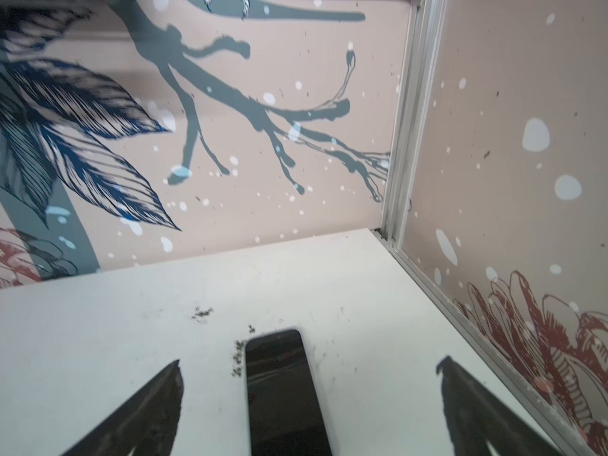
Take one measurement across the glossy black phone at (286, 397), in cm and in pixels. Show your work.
True span ≈ 7.2 cm
Opposite edges: (247, 400), (316, 395)
Span in pixels = √((316 - 247)² + (400 - 395)²) = 69 px
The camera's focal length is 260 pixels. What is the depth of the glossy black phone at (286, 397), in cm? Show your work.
Distance from the camera = focal length · true span / span in pixels = 260 · 7.2 / 69 = 27.1 cm
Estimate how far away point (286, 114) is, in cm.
44.1
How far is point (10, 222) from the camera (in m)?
0.396
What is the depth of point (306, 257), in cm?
48.5
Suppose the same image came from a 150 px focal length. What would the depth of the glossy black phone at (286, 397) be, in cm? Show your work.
Distance from the camera = focal length · true span / span in pixels = 150 · 7.2 / 69 = 15.7 cm
